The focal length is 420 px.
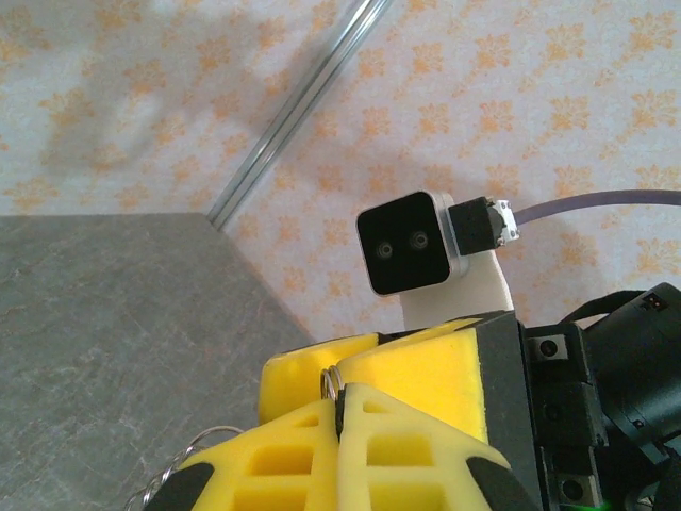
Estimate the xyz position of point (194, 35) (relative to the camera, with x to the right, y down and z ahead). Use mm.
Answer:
(-173, -271, 509)

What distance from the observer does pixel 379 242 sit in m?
0.200

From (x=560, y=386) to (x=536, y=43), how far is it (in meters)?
0.591

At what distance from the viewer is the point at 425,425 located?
74mm

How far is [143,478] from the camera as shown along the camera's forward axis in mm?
393

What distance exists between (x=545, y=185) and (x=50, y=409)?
64.8cm

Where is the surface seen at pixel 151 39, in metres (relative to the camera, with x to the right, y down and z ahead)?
(-0.210, -0.248, 0.475)

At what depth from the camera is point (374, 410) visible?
0.083 m

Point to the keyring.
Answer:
[331, 380]

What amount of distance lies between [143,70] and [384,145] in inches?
14.52

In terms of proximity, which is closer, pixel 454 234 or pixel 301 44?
pixel 454 234

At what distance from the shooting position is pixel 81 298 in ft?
1.609

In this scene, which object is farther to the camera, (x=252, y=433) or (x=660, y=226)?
(x=660, y=226)

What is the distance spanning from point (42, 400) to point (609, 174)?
708 millimetres

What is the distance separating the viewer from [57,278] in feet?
1.609

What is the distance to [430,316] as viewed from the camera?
19.3 centimetres

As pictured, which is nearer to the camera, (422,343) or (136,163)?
(422,343)

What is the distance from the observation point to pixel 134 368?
18.53 inches
